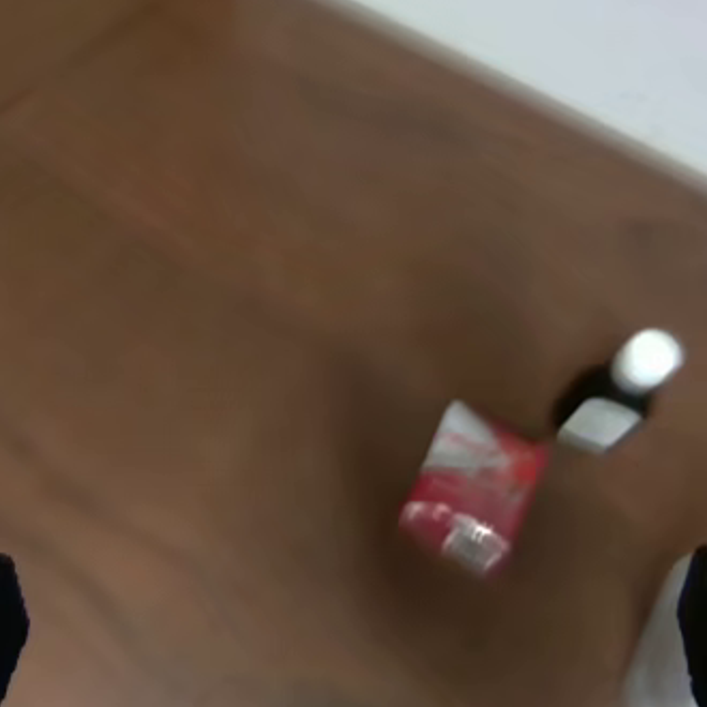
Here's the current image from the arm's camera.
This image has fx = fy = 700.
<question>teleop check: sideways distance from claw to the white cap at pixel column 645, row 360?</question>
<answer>Right by 18.2 centimetres.</answer>
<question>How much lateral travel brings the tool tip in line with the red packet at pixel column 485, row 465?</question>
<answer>Right by 9.6 centimetres.</answer>
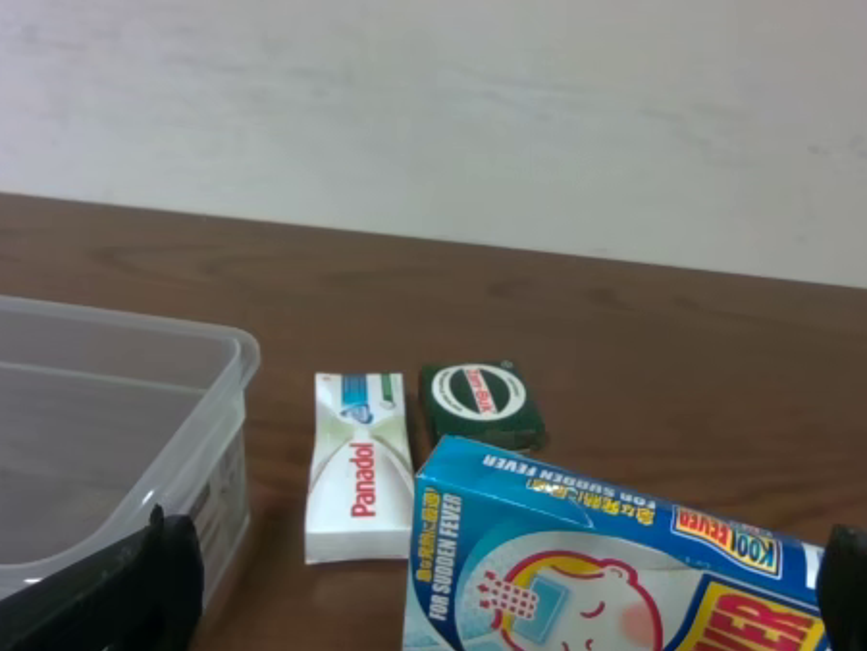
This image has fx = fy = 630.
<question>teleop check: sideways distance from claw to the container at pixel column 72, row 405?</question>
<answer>Left by 20.6 centimetres.</answer>
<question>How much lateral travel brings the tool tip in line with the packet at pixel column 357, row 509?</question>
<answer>Left by 6.9 centimetres.</answer>
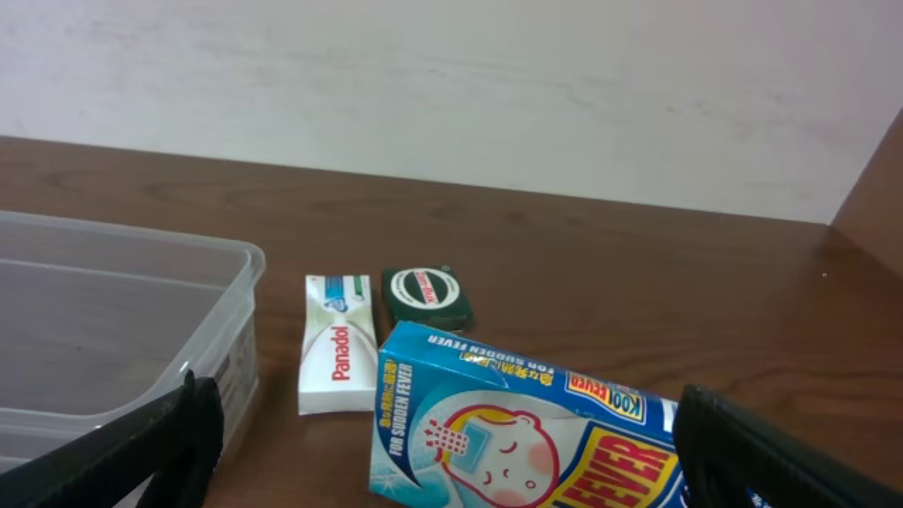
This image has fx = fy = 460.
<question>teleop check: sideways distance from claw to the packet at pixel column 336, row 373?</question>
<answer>Left by 6.9 centimetres.</answer>
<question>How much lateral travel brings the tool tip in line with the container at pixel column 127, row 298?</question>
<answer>Left by 20.7 centimetres.</answer>
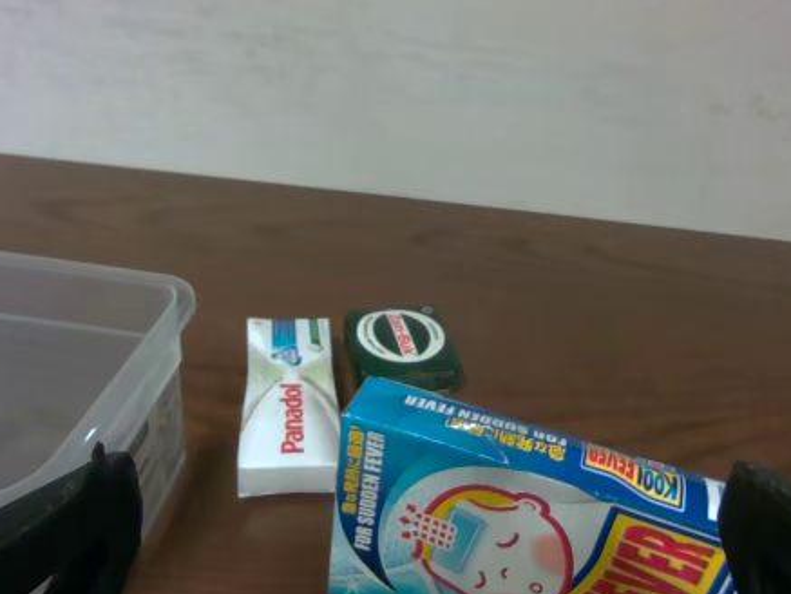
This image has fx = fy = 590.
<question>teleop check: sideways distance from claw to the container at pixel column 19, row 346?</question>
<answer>Left by 20.6 centimetres.</answer>
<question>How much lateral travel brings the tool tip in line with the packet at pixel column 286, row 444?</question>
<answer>Left by 6.9 centimetres.</answer>
